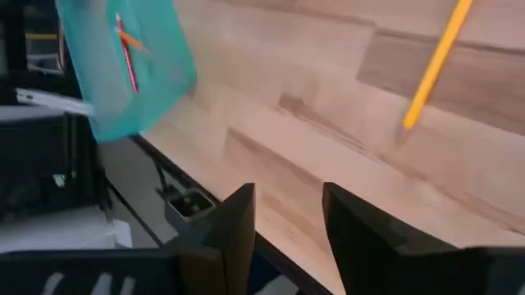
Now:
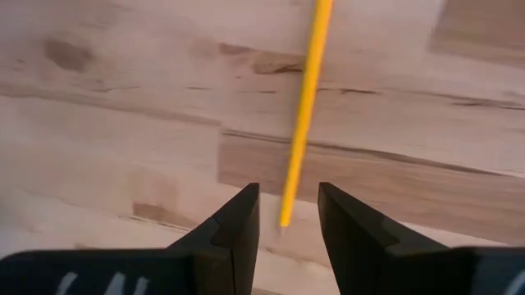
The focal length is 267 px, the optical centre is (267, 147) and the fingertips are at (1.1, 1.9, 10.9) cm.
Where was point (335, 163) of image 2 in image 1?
[482, 67]
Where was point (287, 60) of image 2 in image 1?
out of view
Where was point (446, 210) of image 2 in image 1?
out of view
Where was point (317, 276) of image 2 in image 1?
[425, 200]
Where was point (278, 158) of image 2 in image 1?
[422, 58]
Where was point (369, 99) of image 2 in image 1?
out of view
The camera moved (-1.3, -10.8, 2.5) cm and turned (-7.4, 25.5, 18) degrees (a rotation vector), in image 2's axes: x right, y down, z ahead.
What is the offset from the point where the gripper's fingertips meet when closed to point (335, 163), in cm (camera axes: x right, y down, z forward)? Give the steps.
Match in image 1: (482, 67)
Lens distortion: small
Without the rotation = (482, 67) rotated by (7.4, -25.5, -18) degrees = (305, 9)
Parallax in y = 9 - 163 = -154 px
Pixels from centre = 9 - 147 = -138 px
Depth = (focal length · move down - pixels from centre · move ahead) / parallax = (267 · (-10.8) - (-138) · 2.5) / (-154) = (-2883.6 - (-345)) / (-154) = -2538.6 / (-154) = 16.5 cm
Right of the camera = (x - centre x) · depth / focal length = (335 - 267) · 16.5 / 267 = 4.2 cm
Down from the camera = (y - centre y) · depth / focal length = (163 - 147) · 16.5 / 267 = 1.0 cm
Offset = (right, down, depth) - fingertips = (4.2, 1.0, 16.5) - (1.1, 1.9, 10.9) = (3.1, -0.9, 5.6) cm
Between the fingers? no
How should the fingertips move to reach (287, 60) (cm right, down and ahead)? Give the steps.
Match in image 1: out of view, so can't triangulate
Depth ≈ 14.5 cm
Right of the camera = (x - centre x) · depth / focal length = (287 - 267) · 14.5 / 267 = 1.1 cm
Down from the camera = (y - centre y) · depth / focal length = (60 - 147) · 14.5 / 267 = -4.7 cm
Offset = (right, down, depth) - fingertips = (1.1, -4.7, 14.5) - (1.1, 1.9, 10.9) = (0.0, -6.6, 3.6) cm
Between the fingers? no
